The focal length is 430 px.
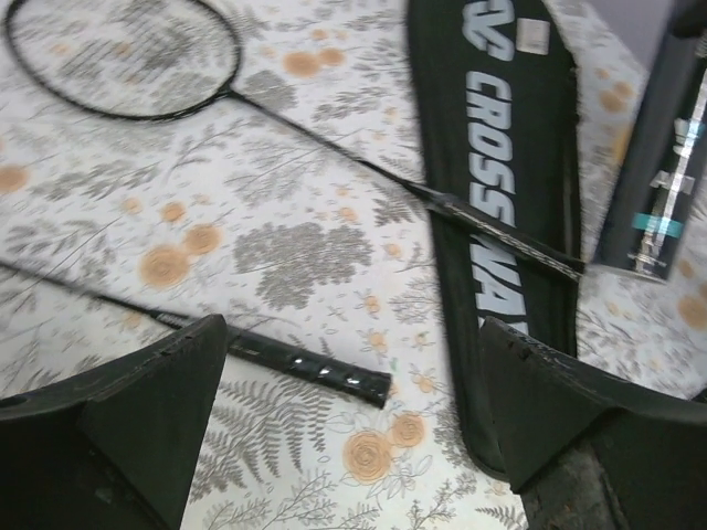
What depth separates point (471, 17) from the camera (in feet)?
1.900

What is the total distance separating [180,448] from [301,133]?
15.84 inches

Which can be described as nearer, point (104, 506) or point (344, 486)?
point (104, 506)

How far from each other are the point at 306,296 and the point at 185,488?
0.923 ft

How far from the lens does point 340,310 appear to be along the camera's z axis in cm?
39.5

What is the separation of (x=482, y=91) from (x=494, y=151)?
0.091 metres

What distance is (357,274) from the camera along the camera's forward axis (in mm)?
413

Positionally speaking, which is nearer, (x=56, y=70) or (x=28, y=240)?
(x=28, y=240)

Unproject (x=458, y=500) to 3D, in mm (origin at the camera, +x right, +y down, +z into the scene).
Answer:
(86, 192, 353)

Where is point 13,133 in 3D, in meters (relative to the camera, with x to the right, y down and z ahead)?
(-0.318, -0.127, 0.397)

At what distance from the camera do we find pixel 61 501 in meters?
0.068

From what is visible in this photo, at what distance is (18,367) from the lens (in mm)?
325

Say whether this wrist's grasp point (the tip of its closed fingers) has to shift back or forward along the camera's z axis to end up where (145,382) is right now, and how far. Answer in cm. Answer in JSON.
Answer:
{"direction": "back", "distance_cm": 5.8}

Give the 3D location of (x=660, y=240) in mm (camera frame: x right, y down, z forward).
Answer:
(261, -25, 365)

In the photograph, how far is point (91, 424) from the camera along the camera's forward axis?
0.073 metres

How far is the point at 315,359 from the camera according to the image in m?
0.352

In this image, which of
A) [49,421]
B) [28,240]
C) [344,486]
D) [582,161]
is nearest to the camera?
[49,421]

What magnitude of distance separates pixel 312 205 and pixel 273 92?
14.9 cm

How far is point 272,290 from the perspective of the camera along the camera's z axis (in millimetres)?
389

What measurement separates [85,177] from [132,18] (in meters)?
0.212

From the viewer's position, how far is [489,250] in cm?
45.7

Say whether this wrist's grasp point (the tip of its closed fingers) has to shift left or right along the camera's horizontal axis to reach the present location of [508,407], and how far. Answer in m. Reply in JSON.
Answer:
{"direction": "right", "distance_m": 0.044}

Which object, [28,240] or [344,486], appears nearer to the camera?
[344,486]

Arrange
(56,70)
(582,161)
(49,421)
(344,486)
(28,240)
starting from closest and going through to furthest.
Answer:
(49,421), (344,486), (28,240), (56,70), (582,161)

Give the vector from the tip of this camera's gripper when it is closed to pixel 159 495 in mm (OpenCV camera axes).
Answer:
(-44, 33, -50)

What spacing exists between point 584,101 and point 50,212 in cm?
64.5

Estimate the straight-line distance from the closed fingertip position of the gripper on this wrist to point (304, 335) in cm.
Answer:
23.8
